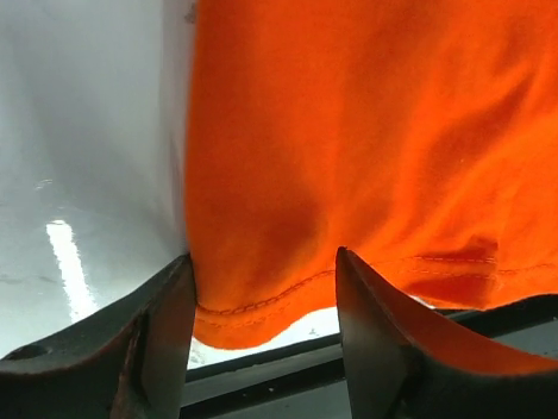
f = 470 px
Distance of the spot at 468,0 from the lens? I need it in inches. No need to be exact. 5 in.
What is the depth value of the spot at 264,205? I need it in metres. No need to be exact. 0.14 m.
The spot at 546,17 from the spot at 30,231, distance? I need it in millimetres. 152 mm.
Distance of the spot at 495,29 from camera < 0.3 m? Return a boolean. True
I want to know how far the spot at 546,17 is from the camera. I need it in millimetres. 127 mm.
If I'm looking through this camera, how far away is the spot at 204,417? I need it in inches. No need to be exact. 8 in.
